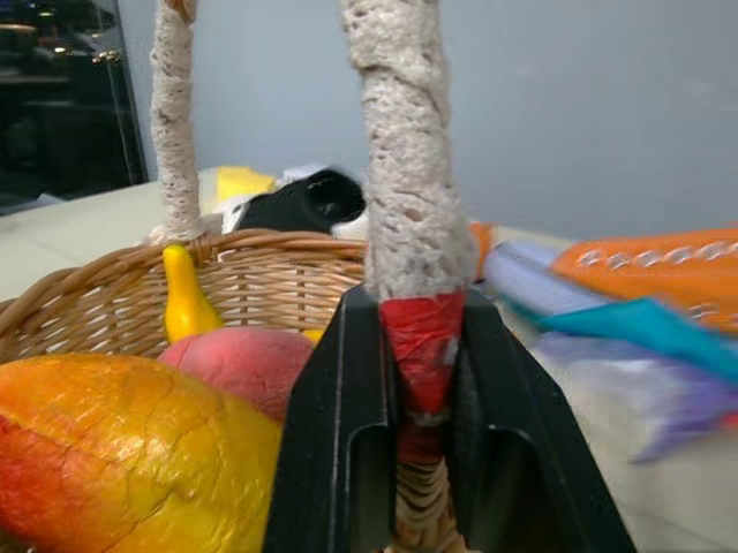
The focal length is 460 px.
Operator: Point to a mango, then give the depth in cm.
Robot: (x=103, y=461), 9.5 cm
Operator: How far does the spot at pixel (x=167, y=21) lie from the point of view of this shot? Give it in cm.
Robot: Around 17.4 cm
